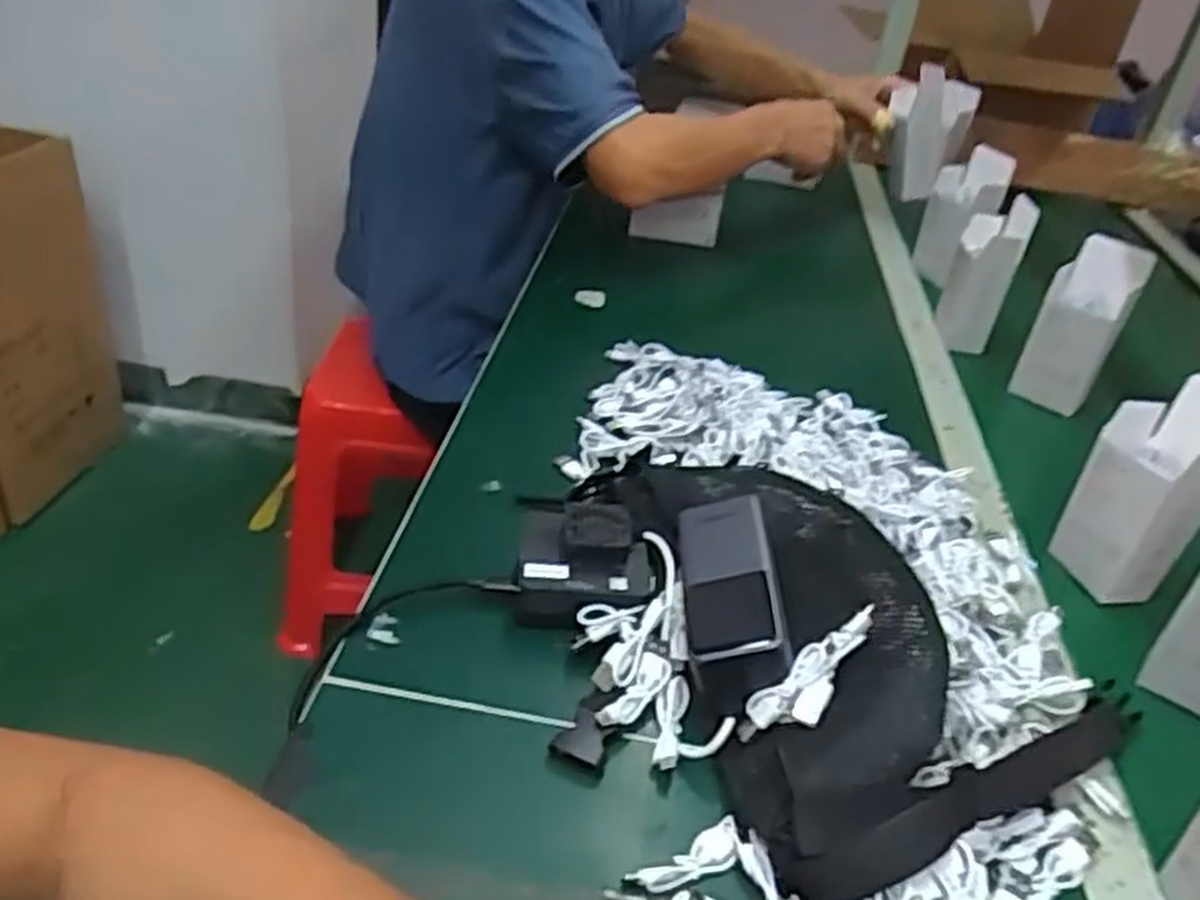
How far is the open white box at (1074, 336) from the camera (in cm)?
86.8
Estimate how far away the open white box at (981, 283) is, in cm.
95.8
